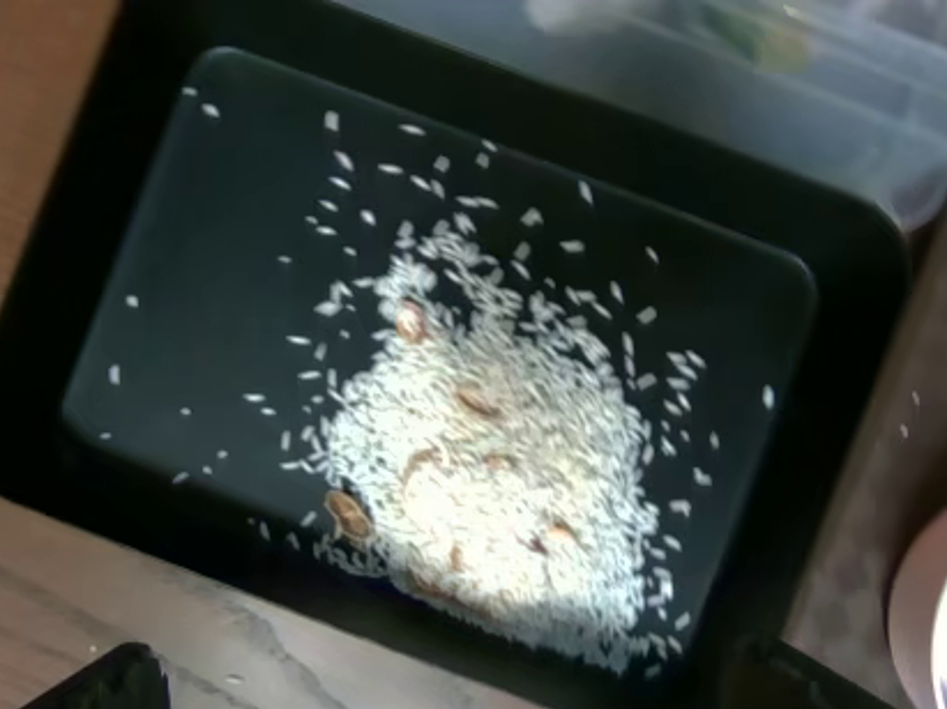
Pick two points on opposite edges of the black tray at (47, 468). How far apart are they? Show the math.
Real size ≈ 27.4 cm
Opposite edges: (45, 206), (824, 498)
Apparent size = sqrt((824 - 45)^2 + (498 - 206)^2) = 832 px
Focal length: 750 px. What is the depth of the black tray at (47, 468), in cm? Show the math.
Distance = focal length * real size / apparent size = 750 * 27.4 / 832 = 24.7 cm
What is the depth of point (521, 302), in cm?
27.6
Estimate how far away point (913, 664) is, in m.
0.254
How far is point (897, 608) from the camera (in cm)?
26.4
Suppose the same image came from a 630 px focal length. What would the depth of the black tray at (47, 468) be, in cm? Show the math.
Distance = focal length * real size / apparent size = 630 * 27.4 / 832 = 20.7 cm
